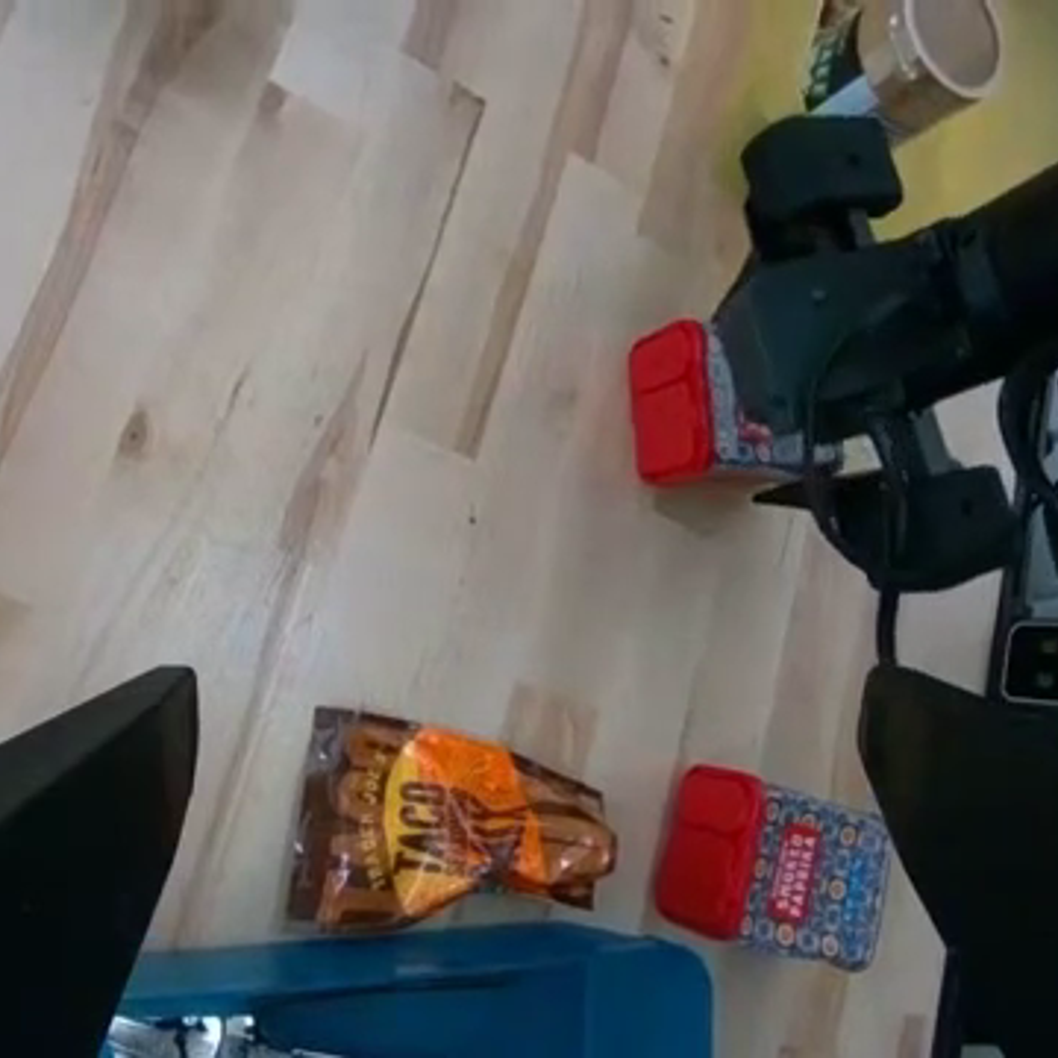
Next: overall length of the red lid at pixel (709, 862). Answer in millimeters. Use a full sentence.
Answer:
The span of the red lid at pixel (709, 862) along its longest direction is 63 millimeters.
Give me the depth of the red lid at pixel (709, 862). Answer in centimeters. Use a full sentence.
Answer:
The red lid at pixel (709, 862) has a depth from the camera of 38.4 centimeters.
